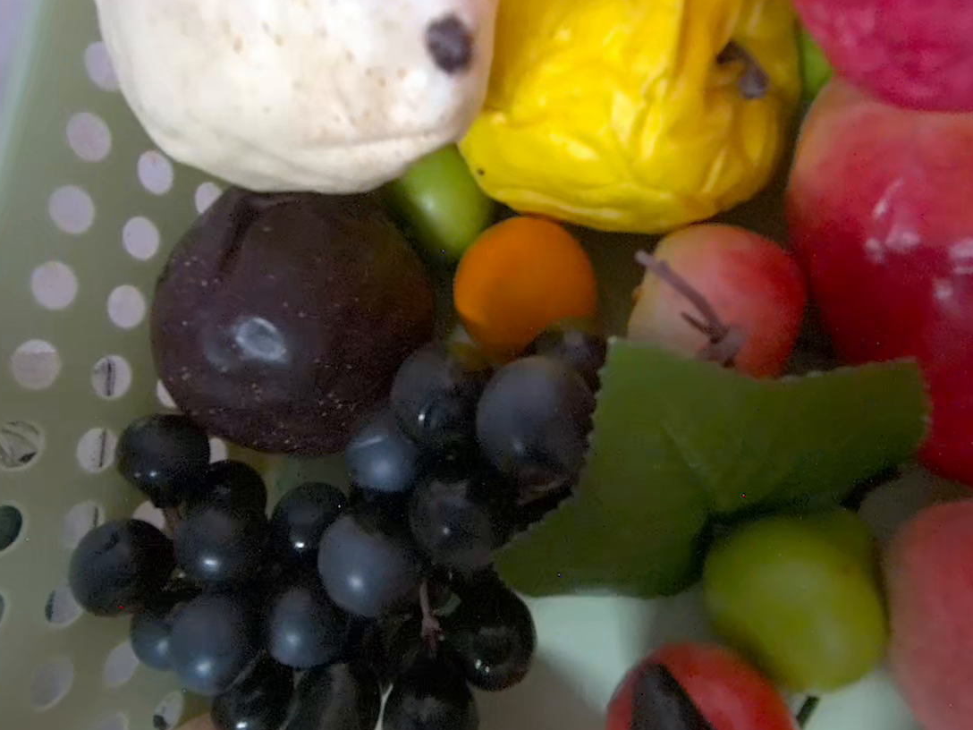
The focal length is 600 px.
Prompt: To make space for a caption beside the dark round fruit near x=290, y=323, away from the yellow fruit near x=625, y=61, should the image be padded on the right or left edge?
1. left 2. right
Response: 1.

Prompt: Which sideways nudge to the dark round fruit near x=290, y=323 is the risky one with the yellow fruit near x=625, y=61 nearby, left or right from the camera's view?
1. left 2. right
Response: 2.

